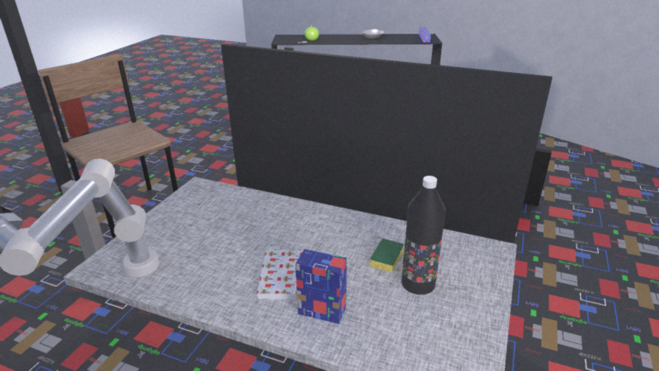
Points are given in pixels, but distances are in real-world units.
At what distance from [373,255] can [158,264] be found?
0.587m

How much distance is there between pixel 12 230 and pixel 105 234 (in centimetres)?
170.5

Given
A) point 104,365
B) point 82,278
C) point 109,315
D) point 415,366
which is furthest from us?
point 109,315

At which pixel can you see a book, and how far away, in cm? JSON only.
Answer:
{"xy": [279, 275], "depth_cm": 124.1}

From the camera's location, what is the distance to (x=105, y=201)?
3.804ft

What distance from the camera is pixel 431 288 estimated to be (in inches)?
47.47

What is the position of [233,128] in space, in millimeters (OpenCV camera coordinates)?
(-389, -231, 1931)

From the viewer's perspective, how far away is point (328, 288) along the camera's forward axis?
1.076 metres

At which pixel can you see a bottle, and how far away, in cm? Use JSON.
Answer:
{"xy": [423, 239], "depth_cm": 111.8}

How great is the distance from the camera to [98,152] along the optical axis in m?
2.443

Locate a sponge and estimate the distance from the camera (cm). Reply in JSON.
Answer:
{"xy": [387, 255], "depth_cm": 129.5}

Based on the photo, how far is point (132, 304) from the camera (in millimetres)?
1212

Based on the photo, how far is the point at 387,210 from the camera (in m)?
1.838

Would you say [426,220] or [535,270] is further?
[535,270]

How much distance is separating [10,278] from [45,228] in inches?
64.33

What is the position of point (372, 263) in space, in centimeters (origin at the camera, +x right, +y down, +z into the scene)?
(11.6, 21.2, 129.0)

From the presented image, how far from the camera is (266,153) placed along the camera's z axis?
1928 mm

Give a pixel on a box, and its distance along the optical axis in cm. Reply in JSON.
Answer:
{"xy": [321, 285], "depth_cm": 107.8}

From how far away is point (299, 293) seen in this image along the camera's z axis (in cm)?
111.3

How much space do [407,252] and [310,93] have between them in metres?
0.789
